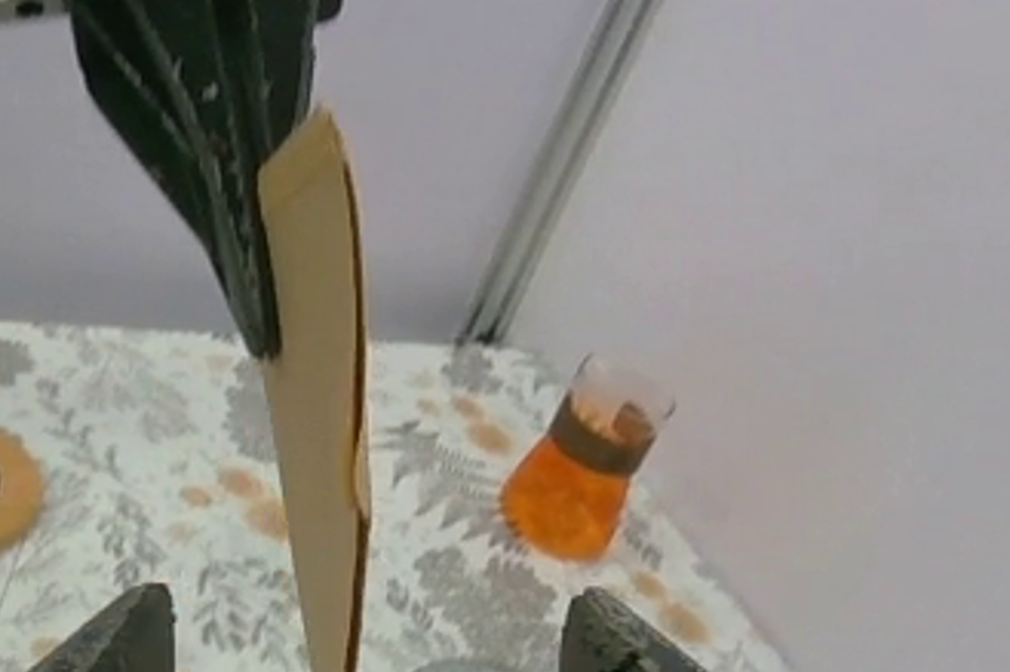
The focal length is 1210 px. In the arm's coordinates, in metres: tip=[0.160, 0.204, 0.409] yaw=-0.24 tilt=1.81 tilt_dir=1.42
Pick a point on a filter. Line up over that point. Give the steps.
Filter: at (320, 418)
Going straight down, the gripper lands: below the image
Gap right in the image ≈ -0.001 m
Gap up in the image ≈ 0.076 m
Image right, in the arm's axes = (cos(yaw), sin(yaw)) = (cos(-0.24), sin(-0.24)) = (0.971, -0.238)
Image up, in the arm's axes = (-sin(yaw), cos(yaw)) = (0.238, 0.971)
Move = gap right × image right + gap up × image up = -0.001 × (0.971, -0.238) + 0.076 × (0.238, 0.971) = (0.017, 0.074) m
Target = tip + move = (0.160, 0.204) + (0.017, 0.074) = (0.177, 0.278) m
Length of the move = √(0.017² + 0.074²) = 0.076 m
Lined up before moving (within 0.02 m)? 0.076 ≥ 0.02, so no
